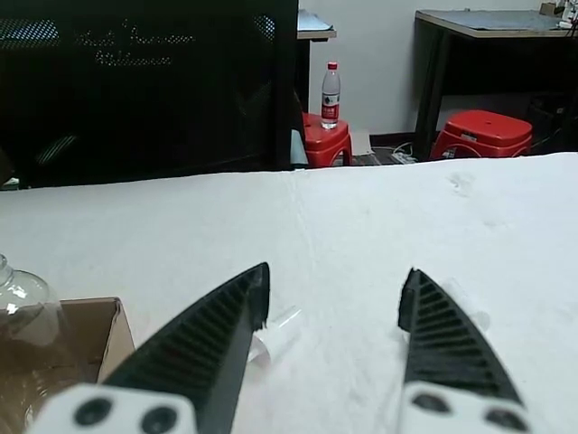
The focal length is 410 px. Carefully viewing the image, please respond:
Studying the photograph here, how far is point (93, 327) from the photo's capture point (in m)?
0.262

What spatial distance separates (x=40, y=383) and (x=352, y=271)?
25.3cm

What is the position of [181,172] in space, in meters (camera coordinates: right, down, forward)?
(-0.201, -0.078, 0.706)

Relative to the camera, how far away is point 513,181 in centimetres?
54.0

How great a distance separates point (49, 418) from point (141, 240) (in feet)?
1.210

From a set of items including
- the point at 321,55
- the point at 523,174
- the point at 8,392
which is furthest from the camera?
the point at 321,55

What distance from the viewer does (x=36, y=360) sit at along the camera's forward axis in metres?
0.223

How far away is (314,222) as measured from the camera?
1.455 feet

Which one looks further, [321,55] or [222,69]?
[321,55]

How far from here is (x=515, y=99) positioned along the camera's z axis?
2.043 metres

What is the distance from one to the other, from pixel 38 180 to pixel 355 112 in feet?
5.666

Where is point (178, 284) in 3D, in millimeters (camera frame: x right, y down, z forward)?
(-106, 60, 366)

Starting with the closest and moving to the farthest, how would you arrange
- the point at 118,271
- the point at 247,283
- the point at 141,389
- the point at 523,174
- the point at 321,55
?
the point at 141,389 → the point at 247,283 → the point at 118,271 → the point at 523,174 → the point at 321,55

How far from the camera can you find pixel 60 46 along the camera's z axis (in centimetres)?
55.4

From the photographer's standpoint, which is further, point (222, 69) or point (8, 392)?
point (222, 69)

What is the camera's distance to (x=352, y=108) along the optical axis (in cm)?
213.5

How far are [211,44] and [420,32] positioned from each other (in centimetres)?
169.1

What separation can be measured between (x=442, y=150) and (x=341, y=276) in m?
1.508

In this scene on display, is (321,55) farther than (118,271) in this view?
Yes

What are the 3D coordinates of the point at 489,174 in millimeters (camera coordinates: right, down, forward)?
(261, -57, 553)

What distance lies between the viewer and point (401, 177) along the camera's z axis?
0.542m

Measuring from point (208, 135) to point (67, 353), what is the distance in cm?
49.3

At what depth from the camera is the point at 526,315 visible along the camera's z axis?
342mm
